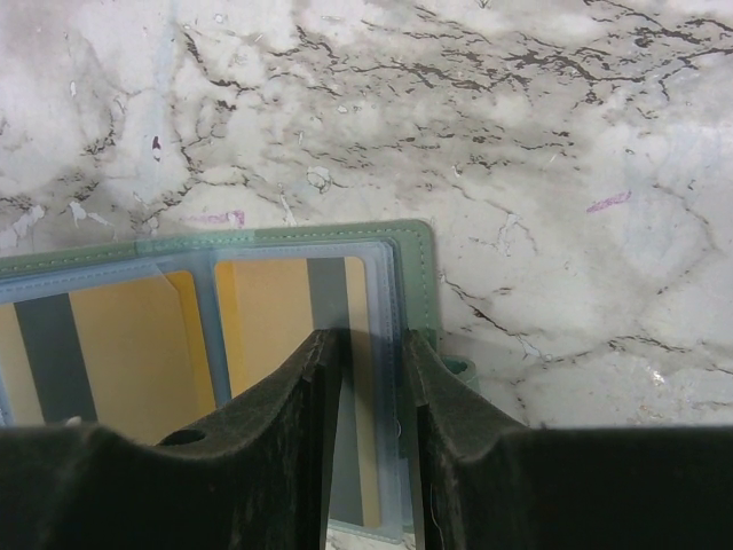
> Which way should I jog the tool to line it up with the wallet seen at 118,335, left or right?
Confirmed: left.
